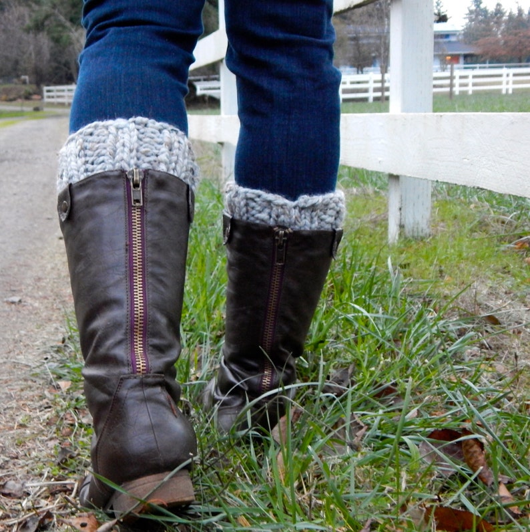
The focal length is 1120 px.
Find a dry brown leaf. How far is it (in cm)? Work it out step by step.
Position in the image: (456, 520)
Edge pixels: (425, 513), (492, 528)
Span in pixels = sqrt((492 - 425)^2 + (528 - 513)^2) = 69 px
True span: about 6.8 cm
Distance = focal length * true span / span in pixels = 1120 * 6.8 / 69 = 110.4 cm
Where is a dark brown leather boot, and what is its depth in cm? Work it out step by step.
Position in the image: (130, 332)
Edge pixels: (122, 172), (138, 511)
Span in pixels = sqrt((138 - 122)^2 + (511 - 172)^2) = 339 px
True span: about 34.7 cm
Distance = focal length * true span / span in pixels = 1120 * 34.7 / 339 = 114.6 cm
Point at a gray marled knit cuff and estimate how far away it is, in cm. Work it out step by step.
Position in the image: (127, 150)
Edge pixels: (59, 153), (191, 149)
Span in pixels = sqrt((191 - 59)^2 + (153 - 149)^2) = 132 px
True span: about 13.9 cm
Distance = focal length * true span / span in pixels = 1120 * 13.9 / 132 = 117.9 cm
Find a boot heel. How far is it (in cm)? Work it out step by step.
Position in the image: (153, 494)
Edge pixels: (109, 504), (191, 484)
Span in pixels = sqrt((191 - 109)^2 + (504 - 484)^2) = 84 px
True span: about 8.3 cm
Distance = focal length * true span / span in pixels = 1120 * 8.3 / 84 = 110.7 cm
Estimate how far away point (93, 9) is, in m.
1.193
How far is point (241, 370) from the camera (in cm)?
133.8
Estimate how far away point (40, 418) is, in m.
1.457
